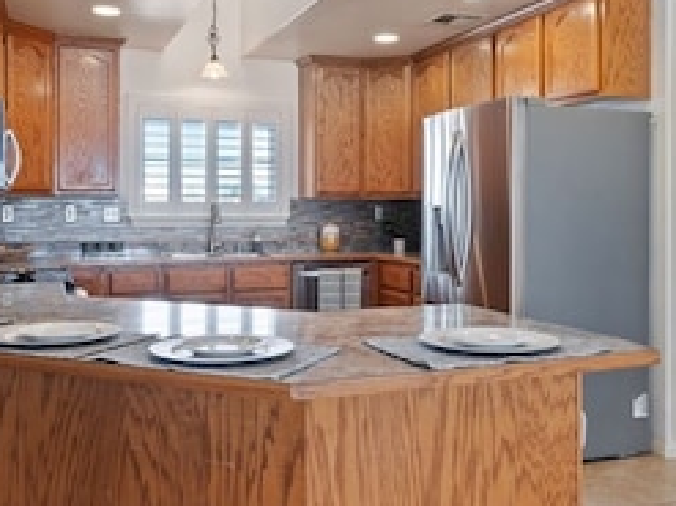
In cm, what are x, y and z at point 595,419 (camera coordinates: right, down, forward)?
(122, 79, 367)

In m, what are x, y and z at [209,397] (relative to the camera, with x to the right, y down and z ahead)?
(-0.30, 0.33, 1.73)

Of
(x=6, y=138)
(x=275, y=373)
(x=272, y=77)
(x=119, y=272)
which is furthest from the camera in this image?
(x=272, y=77)

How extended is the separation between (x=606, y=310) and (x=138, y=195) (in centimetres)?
328

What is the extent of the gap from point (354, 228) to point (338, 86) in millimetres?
1161

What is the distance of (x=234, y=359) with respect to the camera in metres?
1.67

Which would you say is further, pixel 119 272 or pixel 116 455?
pixel 119 272

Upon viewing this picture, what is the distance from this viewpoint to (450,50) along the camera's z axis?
16.1ft

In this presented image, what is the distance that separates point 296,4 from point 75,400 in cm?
299

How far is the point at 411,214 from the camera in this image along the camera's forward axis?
19.8 feet

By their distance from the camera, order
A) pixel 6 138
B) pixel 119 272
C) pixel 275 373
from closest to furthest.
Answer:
pixel 275 373, pixel 6 138, pixel 119 272

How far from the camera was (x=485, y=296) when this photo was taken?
12.3ft

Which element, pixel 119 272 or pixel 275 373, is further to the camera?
pixel 119 272

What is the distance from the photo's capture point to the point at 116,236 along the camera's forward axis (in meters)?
5.32

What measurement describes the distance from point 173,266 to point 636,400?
280 centimetres

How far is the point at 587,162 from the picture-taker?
3.64 m

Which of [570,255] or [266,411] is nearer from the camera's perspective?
[266,411]

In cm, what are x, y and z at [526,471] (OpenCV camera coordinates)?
(46, 53, 189)

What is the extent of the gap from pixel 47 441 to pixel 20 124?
10.0 ft

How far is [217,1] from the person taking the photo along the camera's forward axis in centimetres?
496

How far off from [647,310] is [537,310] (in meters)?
0.62

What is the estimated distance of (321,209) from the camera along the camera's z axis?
19.3 ft

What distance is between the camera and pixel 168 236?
5454 millimetres
